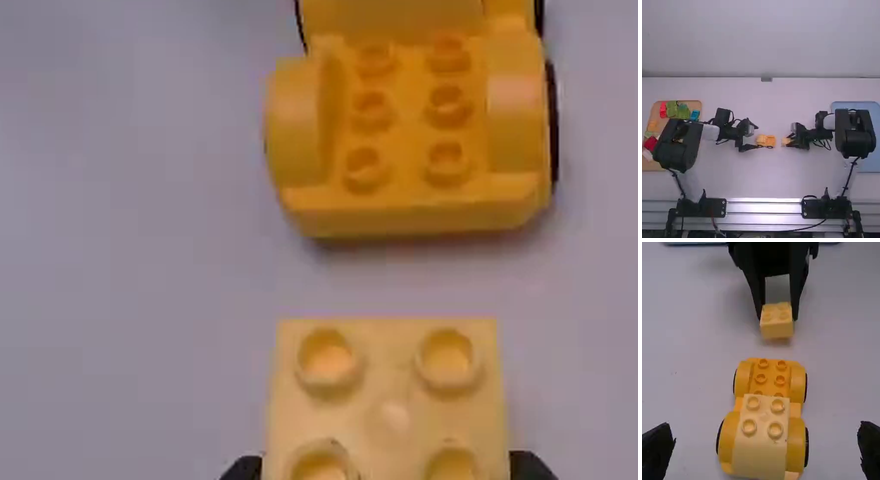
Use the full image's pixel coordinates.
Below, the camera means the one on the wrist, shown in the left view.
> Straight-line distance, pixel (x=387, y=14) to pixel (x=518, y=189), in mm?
roughly 53 mm
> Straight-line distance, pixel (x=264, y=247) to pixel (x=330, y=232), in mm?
roughly 21 mm
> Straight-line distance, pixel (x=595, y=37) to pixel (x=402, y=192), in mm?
roughly 79 mm
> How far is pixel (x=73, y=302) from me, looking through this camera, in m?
Pixel (x=73, y=302) sits about 0.162 m away.
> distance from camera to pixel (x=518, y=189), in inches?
4.9 in, roughly.
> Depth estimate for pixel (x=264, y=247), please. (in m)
Roughly 0.156 m.
